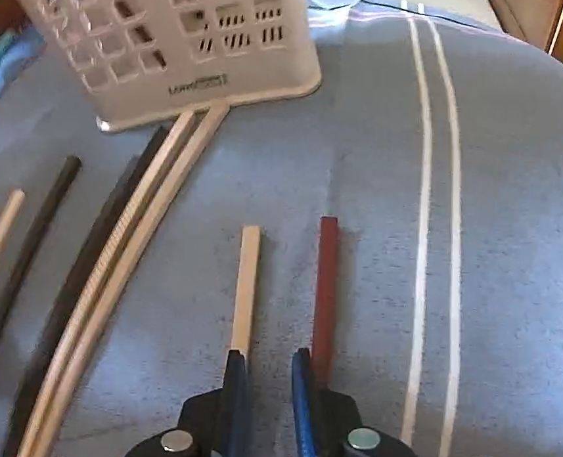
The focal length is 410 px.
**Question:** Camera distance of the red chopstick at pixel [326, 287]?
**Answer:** approx. 0.146 metres

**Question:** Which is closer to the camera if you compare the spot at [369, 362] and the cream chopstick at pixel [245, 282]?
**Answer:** the spot at [369, 362]

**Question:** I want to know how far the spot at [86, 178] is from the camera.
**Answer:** approx. 0.200 metres

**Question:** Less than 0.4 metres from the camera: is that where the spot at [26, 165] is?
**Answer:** yes

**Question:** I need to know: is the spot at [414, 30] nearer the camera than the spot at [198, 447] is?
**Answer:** no

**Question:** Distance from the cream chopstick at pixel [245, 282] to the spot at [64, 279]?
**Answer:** approx. 0.088 metres

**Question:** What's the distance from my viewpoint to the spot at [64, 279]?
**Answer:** approx. 0.166 metres

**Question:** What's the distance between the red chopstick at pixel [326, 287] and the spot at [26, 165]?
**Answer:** approx. 0.197 metres

